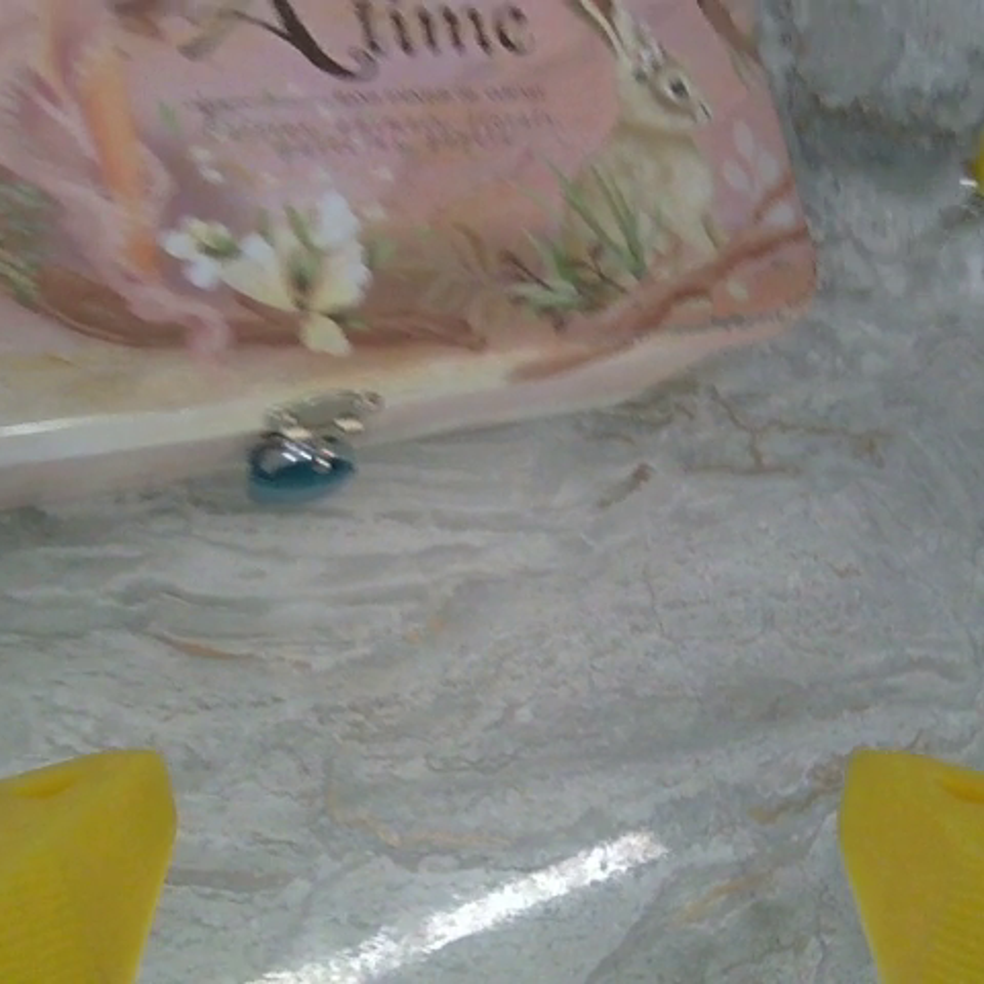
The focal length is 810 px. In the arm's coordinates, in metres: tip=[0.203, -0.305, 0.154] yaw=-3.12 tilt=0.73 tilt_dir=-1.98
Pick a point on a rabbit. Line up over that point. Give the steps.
Rabbit: pixel (650, 158)
Spot straight below the gripper: (330, 716)
Gap right in the image ≈ 0.054 m
Gap up in the image ≈ 0.126 m
Image right, in the arm's axes = (cos(yaw), sin(yaw)) = (cos(-3.12), sin(-3.12)) = (-1.000, -0.022)
Image up, in the arm's axes = (-sin(yaw), cos(yaw)) = (0.022, -1.000)
Move = gap right × image right + gap up × image up = 0.054 × (-1.000, -0.022) + 0.126 × (0.022, -1.000) = (-0.051, -0.127) m
Target = tip + move = (0.203, -0.305) + (-0.051, -0.127) = (0.152, -0.432) m
Length of the move = √((-0.051)² + (-0.127)²) = 0.137 m
Lined up before the move (within 0.02 m)? 0.137 ≥ 0.02, so no
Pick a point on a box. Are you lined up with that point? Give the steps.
Box: pixel (136, 230)
Spot straight below the gripper: (330, 716)
Gap right in the image ≈ -0.051 m
Gap up in the image ≈ 0.091 m
Image right, in the arm's axes = (cos(yaw), sin(yaw)) = (cos(-3.12), sin(-3.12)) = (-1.000, -0.022)
Image up, in the arm's axes = (-sin(yaw), cos(yaw)) = (0.022, -1.000)
Move = gap right × image right + gap up × image up = -0.051 × (-1.000, -0.022) + 0.091 × (0.022, -1.000) = (0.053, -0.090) m
Target = tip + move = (0.203, -0.305) + (0.053, -0.090) = (0.256, -0.395) m
Length of the move = √(0.053² + (-0.090)²) = 0.104 m
Lined up (within 0.02 m)? 0.104 ≥ 0.02, so no
